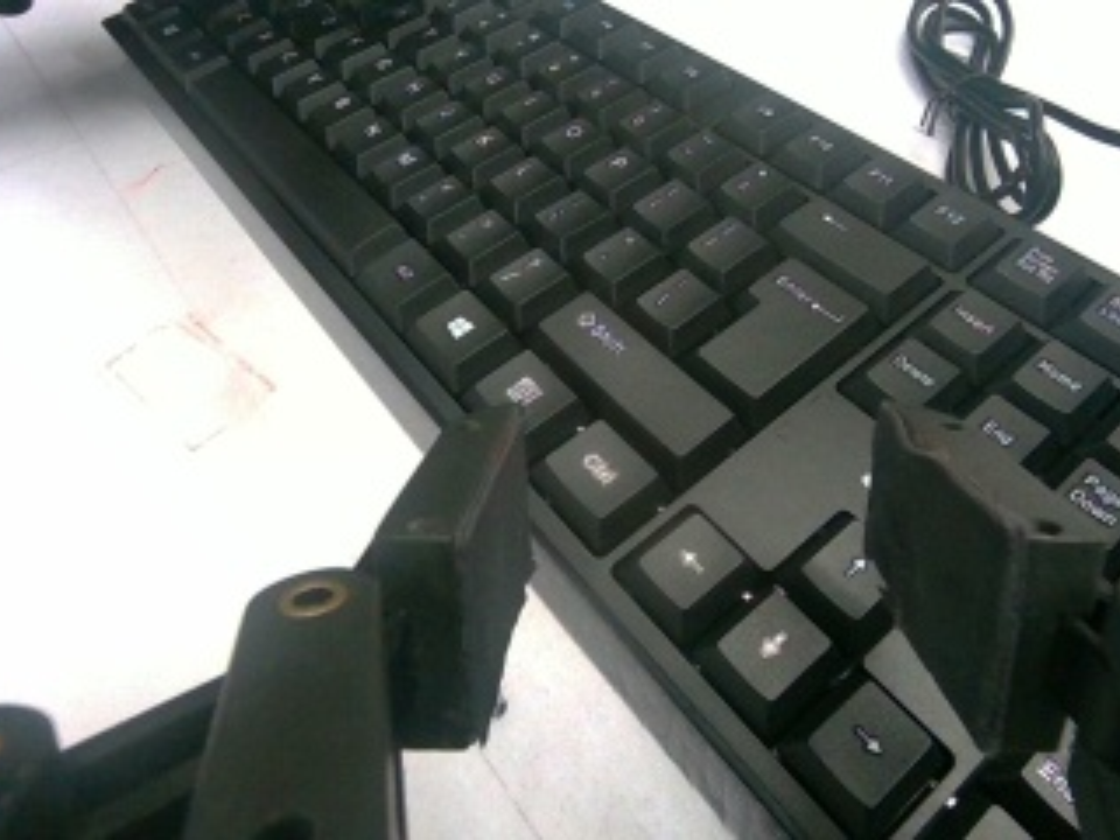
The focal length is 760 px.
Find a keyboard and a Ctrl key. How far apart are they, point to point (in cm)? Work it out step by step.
Keyboard: at (621, 253), depth: about 16.9 cm
Ctrl key: at (600, 484), depth: about 13.7 cm
Gap across the image: about 4.9 cm
Depth gap = 16.9 - 13.7 = 3.2 cm
Distance = sqrt(gap across the image^2 + depth gap^2) = sqrt(4.9^2 + 3.2^2) = 5.9 cm
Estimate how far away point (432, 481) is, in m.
0.079
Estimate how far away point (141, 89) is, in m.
0.267
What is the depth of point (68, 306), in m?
0.203
